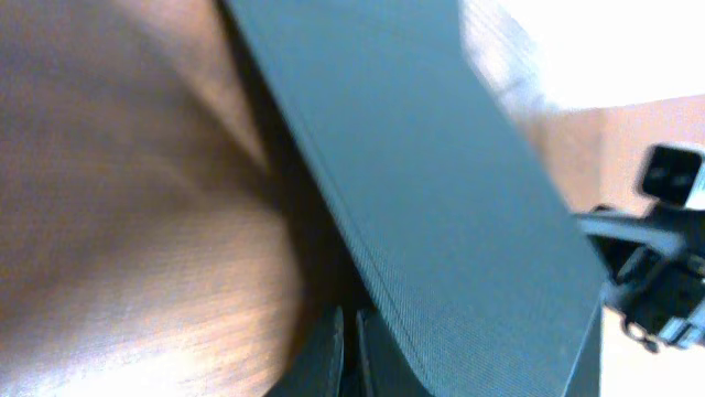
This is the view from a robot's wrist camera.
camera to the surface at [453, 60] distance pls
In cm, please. about 25.4 centimetres
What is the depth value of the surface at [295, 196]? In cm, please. about 15.3 centimetres
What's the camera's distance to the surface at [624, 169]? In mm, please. about 772 millimetres
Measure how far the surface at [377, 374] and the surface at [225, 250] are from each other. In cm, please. about 8.5 centimetres
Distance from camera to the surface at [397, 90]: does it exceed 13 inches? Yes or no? no
